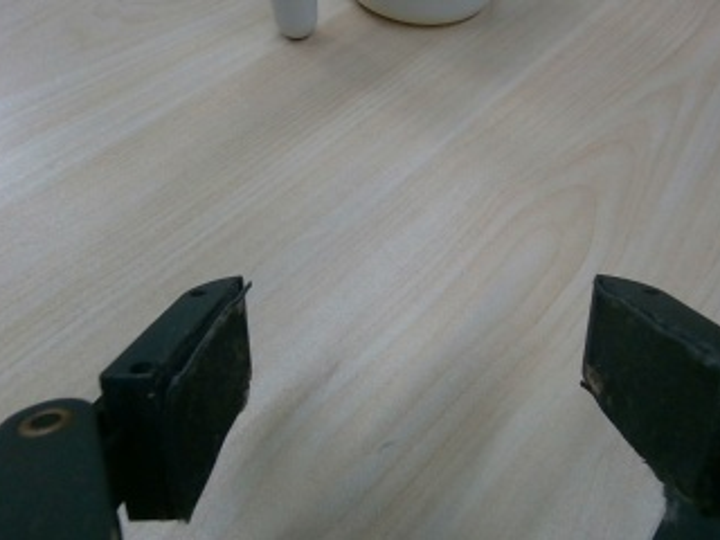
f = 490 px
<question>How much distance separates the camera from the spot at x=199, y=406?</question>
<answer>Maybe 7.4cm.</answer>
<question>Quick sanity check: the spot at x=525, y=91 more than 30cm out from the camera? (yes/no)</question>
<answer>No.</answer>
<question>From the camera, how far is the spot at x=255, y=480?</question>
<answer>Close to 11.4cm.</answer>
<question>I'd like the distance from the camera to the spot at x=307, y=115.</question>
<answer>17.8cm.</answer>
